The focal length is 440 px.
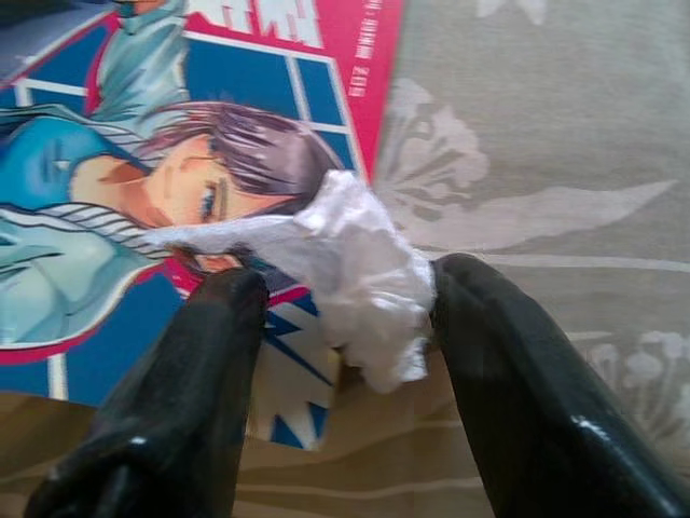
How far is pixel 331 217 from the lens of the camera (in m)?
0.102

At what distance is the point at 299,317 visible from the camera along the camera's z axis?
0.100 m

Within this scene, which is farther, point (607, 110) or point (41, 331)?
point (607, 110)

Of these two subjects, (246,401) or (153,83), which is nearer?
(246,401)

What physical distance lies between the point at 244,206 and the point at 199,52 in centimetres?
4.6

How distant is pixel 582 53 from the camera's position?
0.127 m

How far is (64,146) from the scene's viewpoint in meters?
0.109

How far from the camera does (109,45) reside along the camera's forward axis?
0.114m

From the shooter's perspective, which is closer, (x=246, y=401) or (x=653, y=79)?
(x=246, y=401)

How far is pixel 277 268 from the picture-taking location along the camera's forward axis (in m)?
0.108

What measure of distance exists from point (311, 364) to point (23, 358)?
0.064 meters

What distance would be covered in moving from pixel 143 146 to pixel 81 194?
0.063ft

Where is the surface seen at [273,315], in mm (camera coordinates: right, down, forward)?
(-16, 14, 100)

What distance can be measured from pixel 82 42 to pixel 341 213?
0.083 metres

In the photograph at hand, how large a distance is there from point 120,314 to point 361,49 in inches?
3.55

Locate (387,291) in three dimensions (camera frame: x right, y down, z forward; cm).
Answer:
(1.0, 0.8, 9.8)

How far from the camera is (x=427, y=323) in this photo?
10.2 centimetres

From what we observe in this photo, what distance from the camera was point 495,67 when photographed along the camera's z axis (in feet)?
0.411

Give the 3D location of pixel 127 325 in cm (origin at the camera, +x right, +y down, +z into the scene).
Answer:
(-4.9, 1.6, 9.9)

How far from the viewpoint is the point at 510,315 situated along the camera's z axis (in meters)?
0.069

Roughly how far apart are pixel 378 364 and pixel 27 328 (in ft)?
0.263
